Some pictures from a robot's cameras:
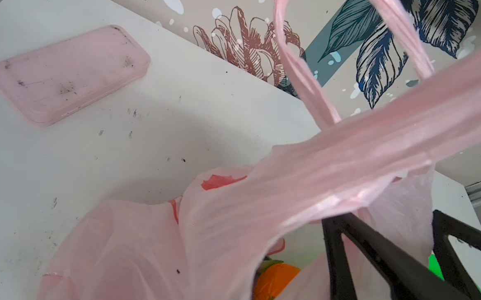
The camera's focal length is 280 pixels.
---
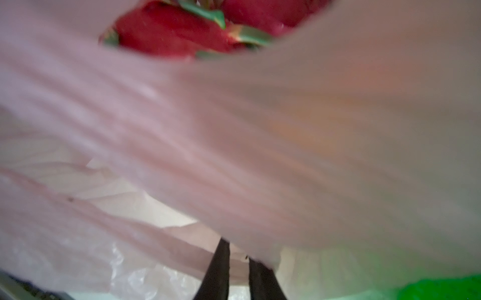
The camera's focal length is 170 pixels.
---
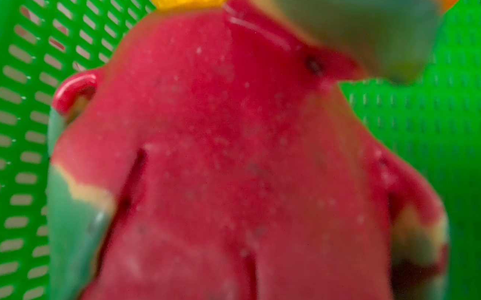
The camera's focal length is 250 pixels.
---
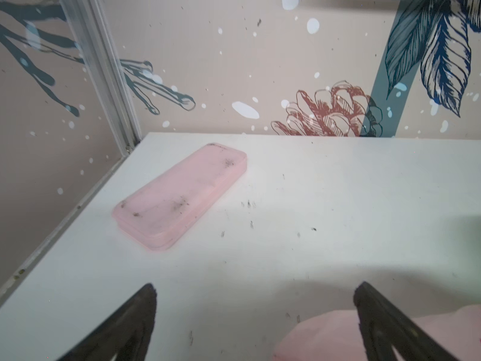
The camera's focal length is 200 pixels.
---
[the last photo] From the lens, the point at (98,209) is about 30.8 centimeters away.
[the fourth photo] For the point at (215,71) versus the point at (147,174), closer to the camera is the point at (147,174).
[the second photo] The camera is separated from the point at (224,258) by 7.6 centimeters.
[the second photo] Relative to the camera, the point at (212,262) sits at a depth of 7.3 centimeters.
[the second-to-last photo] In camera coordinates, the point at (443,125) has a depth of 14.3 centimeters.
